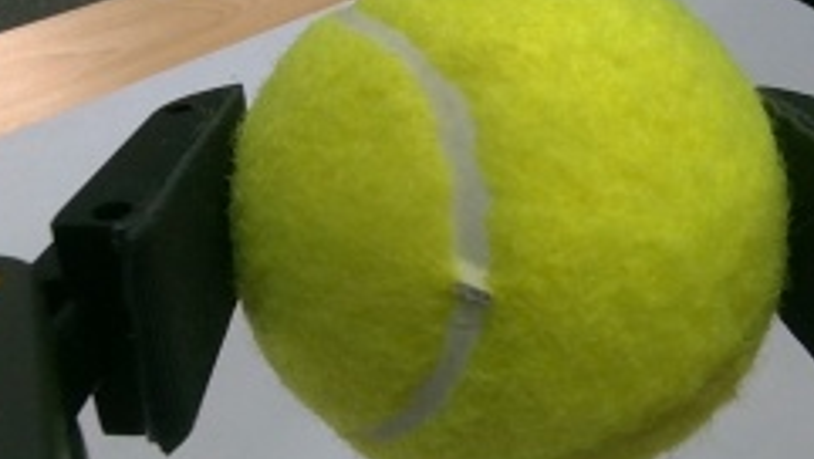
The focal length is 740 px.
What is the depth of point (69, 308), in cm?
7.6
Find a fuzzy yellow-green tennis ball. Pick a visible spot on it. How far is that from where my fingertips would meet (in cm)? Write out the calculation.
Where the fingertips would meet: pixel (481, 167), depth ~ 10.8 cm
Fuzzy yellow-green tennis ball: pixel (511, 204), depth ~ 7.3 cm
Ahead = object depth - fingertip depth = 7.3 - 10.8 = -3.5 cm
Right of the fingertips ~ 0.1 cm
Down from the fingertips ~ 0.5 cm
Distance = sqrt(ahead**2 + right**2 + down**2) = sqrt((-3.5)**2 + 0.1**2 + 0.5**2) = 3.5 cm
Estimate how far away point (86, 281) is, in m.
0.08
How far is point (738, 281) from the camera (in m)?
0.08
